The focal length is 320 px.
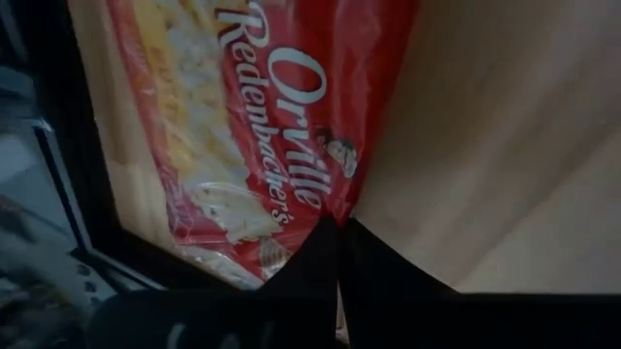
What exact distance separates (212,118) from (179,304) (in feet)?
0.262

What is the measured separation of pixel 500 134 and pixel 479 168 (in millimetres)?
11

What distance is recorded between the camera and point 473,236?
10.4cm

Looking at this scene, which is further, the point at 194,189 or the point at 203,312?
the point at 194,189

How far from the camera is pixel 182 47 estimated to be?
0.095 meters

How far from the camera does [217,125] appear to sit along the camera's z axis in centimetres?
10.5

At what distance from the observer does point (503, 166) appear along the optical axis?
88mm

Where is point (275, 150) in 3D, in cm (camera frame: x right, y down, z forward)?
(-1.2, -0.9, 10.2)

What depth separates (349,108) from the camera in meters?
0.087

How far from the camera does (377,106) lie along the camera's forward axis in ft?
0.282

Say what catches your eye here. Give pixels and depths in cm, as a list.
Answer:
- bag [262,126]: 9.9 cm

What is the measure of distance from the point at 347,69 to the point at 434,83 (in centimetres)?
2.4

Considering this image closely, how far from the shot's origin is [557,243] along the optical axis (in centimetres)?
9.5

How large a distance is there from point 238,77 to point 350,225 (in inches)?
2.20

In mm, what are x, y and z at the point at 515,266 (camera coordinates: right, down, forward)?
(68, 30, 104)

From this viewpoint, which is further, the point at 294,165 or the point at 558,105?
the point at 294,165

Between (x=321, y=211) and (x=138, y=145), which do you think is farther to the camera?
(x=138, y=145)

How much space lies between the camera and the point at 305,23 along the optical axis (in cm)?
7.8
